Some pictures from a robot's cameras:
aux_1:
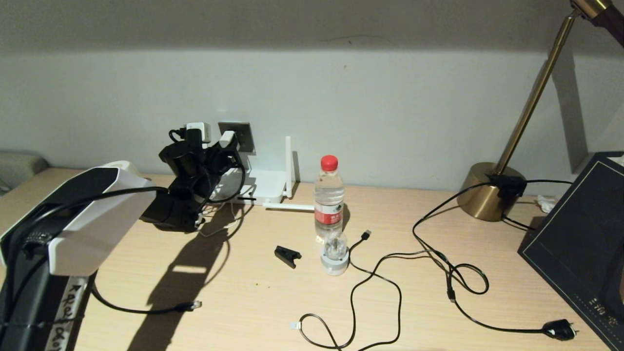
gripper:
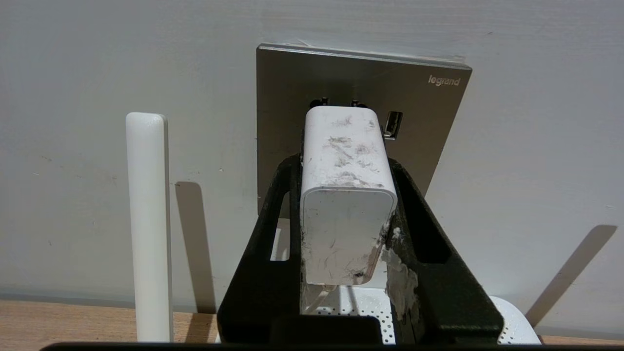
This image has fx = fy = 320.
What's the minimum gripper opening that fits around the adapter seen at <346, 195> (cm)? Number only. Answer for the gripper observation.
3

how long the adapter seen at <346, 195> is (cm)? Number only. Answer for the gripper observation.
7

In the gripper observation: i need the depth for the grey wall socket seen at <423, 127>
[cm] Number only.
14

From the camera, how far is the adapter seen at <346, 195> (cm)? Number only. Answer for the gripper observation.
10

